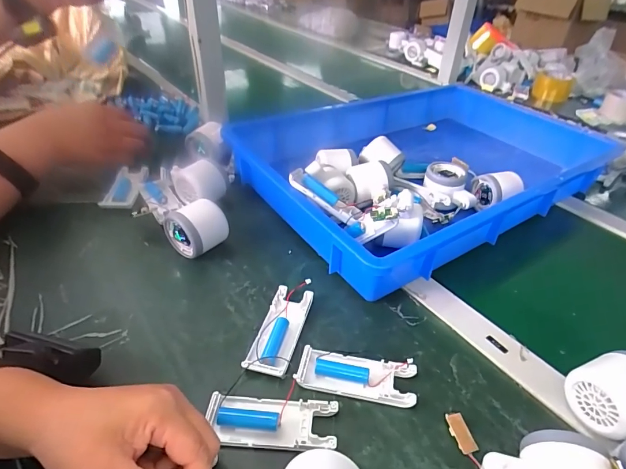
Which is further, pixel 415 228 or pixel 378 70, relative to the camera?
pixel 378 70

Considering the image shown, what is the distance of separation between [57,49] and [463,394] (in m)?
0.954

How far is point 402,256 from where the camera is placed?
1.214ft

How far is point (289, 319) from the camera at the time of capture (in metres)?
0.390

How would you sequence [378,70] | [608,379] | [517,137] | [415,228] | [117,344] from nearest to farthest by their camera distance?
[608,379] → [117,344] → [415,228] → [517,137] → [378,70]

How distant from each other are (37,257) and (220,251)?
0.208 meters

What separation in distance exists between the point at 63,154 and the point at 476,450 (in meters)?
0.632

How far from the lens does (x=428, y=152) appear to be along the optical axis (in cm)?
72.9

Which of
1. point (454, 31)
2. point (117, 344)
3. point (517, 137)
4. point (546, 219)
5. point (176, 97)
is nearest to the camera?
point (117, 344)

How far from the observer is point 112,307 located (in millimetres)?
409

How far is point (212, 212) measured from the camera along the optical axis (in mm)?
455

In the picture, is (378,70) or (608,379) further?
(378,70)

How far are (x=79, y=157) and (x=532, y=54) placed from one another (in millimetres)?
1194

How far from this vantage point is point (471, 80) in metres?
1.058

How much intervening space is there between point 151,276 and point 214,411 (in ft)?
0.646

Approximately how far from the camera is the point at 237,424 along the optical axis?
304 millimetres

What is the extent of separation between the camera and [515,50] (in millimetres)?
1084

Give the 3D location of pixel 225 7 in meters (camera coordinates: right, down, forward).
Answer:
(-0.428, -1.122, 1.970)

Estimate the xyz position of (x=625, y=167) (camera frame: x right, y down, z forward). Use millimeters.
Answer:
(572, -122, 669)

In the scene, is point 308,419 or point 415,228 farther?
point 415,228

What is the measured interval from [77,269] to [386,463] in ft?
1.293

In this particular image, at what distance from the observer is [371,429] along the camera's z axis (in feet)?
1.012

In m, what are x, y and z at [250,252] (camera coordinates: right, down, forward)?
(-0.077, 0.023, 0.485)
